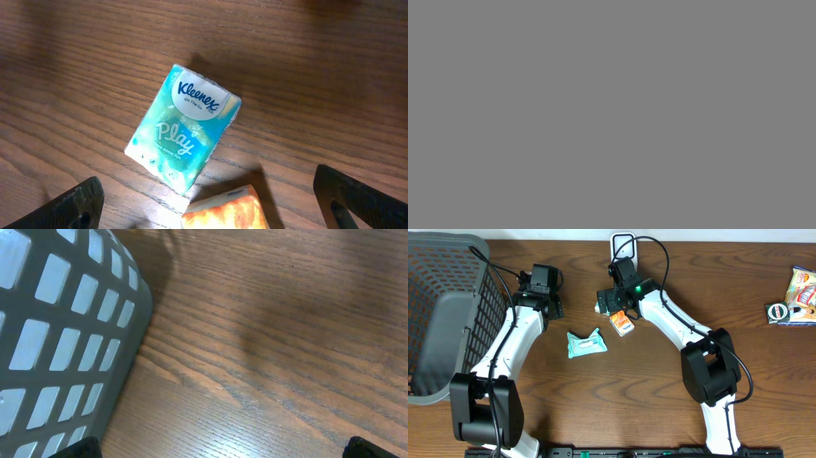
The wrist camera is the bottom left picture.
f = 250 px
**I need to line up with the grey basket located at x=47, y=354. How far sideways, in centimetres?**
Left: 8.6cm.

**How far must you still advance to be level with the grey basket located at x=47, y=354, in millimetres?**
45mm.

